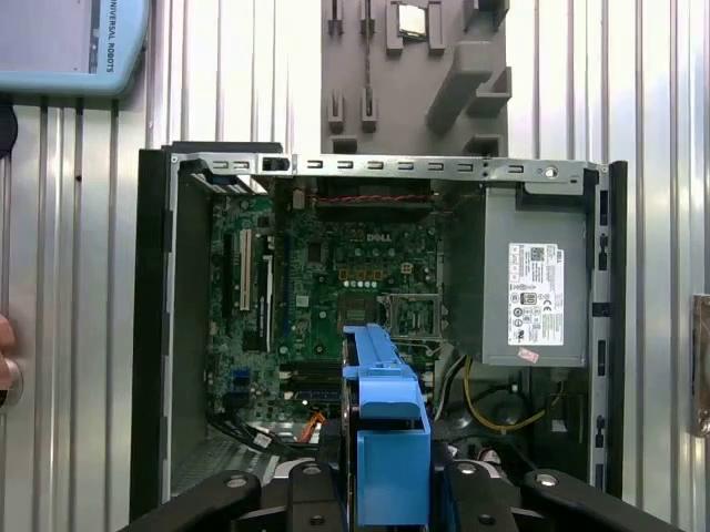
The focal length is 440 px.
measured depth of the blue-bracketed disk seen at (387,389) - 13.0 centimetres
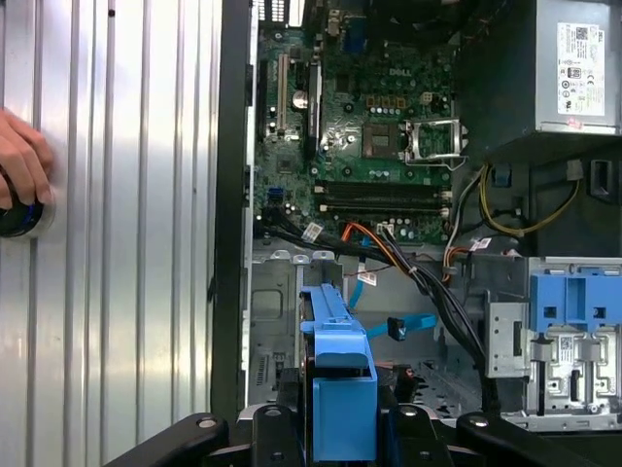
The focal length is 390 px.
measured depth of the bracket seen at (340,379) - 12.6 centimetres
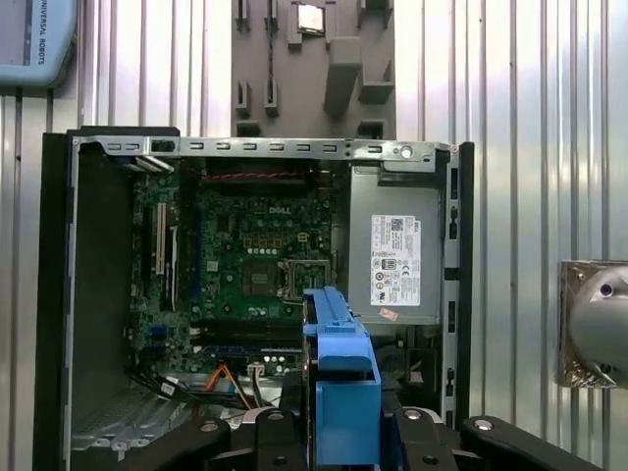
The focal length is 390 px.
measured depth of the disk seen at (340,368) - 12.5 centimetres
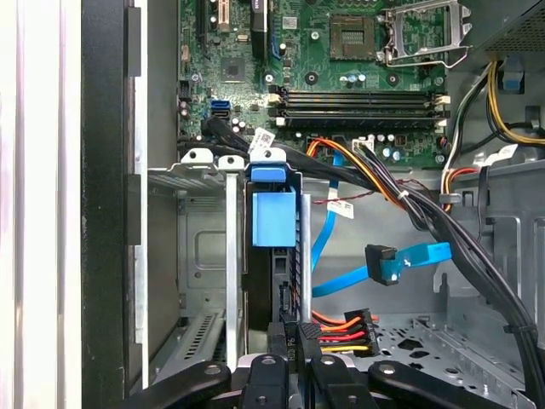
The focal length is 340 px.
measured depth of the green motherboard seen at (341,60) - 31.0 centimetres
